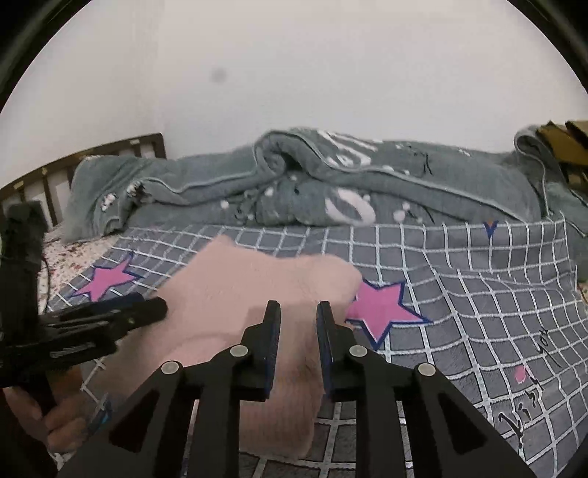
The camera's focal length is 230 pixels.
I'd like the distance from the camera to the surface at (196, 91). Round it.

The camera is 80cm from the surface at (196, 91).

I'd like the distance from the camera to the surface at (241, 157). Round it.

The camera is 52cm from the surface at (241, 157).

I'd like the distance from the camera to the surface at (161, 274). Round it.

The camera is 34cm from the surface at (161, 274).

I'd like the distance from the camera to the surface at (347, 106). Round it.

The camera is 67cm from the surface at (347, 106).

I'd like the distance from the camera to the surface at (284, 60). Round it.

The camera is 65cm from the surface at (284, 60).

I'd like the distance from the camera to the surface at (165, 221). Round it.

The camera is 49cm from the surface at (165, 221).

